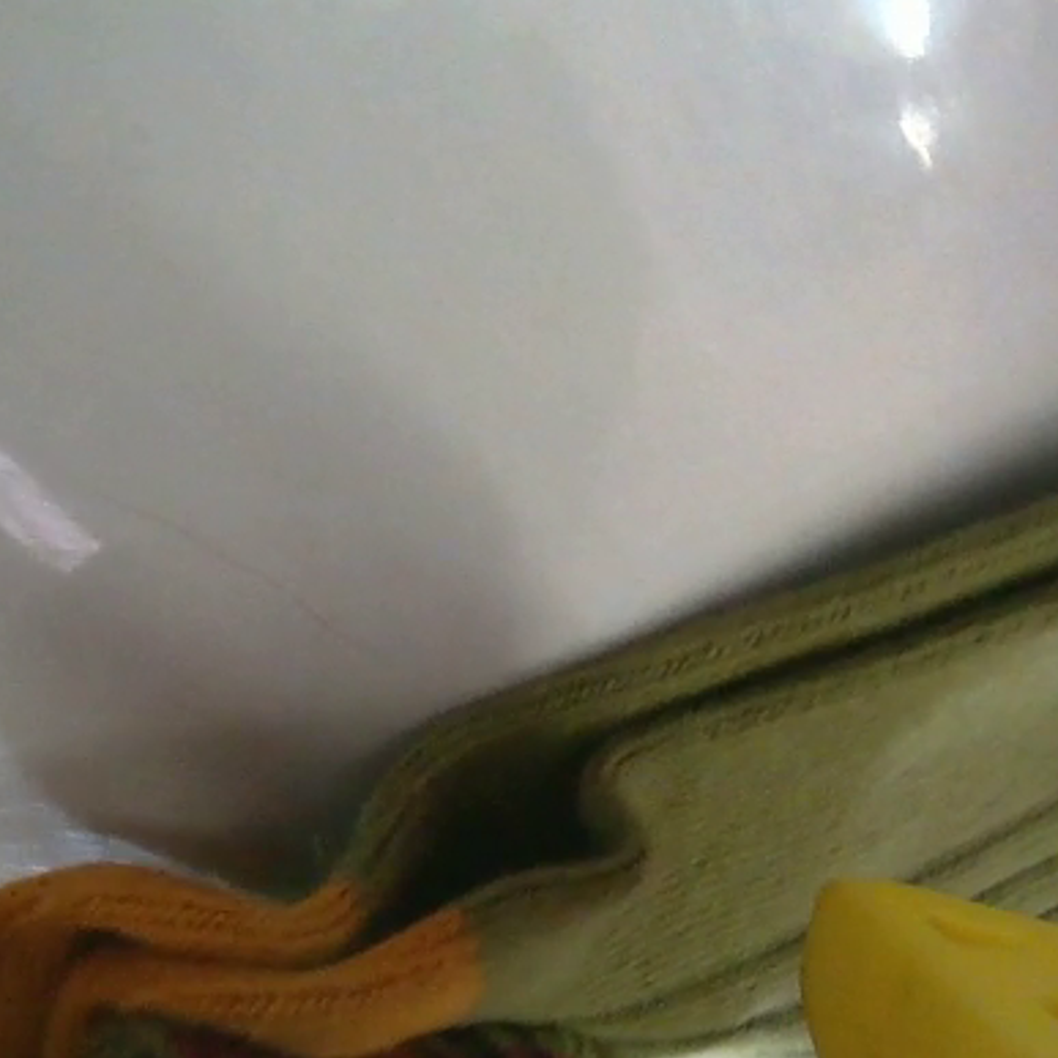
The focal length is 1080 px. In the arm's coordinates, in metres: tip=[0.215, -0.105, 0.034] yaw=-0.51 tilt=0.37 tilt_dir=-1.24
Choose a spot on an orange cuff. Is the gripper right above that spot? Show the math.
Orange cuff: at (236, 950)
Going straight down, the gripper lands at: (360, 842)
Offset right in the image ≈ -0.014 m
Offset up in the image ≈ -0.002 m
Image right, in the arm's axes = (cos(yaw), sin(yaw)) = (cos(-0.51), sin(-0.51)) = (0.873, -0.488)
Image up, in the arm's axes = (-sin(yaw), cos(yaw)) = (0.488, 0.873)
Move = offset right × image right + offset up × image up = -0.014 × (0.873, -0.488) + (-0.002) × (0.488, 0.873) = (-0.013, 0.005) m
New position = tip + move = (0.215, -0.105) + (-0.013, 0.005) = (0.202, -0.100) m
Length of the move = √((-0.013)² + 0.005²) = 0.014 m
Lined up (within 0.02 m)? 0.014 < 0.02, so yes
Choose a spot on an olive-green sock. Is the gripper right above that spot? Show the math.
Olive-green sock: at (922, 758)
Going straight down, the gripper lands at: (360, 842)
Offset right in the image ≈ 0.064 m
Offset up in the image ≈ -0.009 m (as if seen from straight overhead; perspective puts the point's pixel above the landing spot)
Image right, in the arm's axes = (cos(yaw), sin(yaw)) = (cos(-0.51), sin(-0.51)) = (0.873, -0.488)
Image up, in the arm's axes = (-sin(yaw), cos(yaw)) = (0.488, 0.873)
Move = offset right × image right + offset up × image up = 0.064 × (0.873, -0.488) + (-0.009) × (0.488, 0.873) = (0.051, -0.039) m
New position = tip + move = (0.215, -0.105) + (0.051, -0.039) = (0.266, -0.144) m
Length of the move = √(0.051² + (-0.039)²) = 0.064 m
Lined up (within 0.02 m)? 0.064 ≥ 0.02, so no
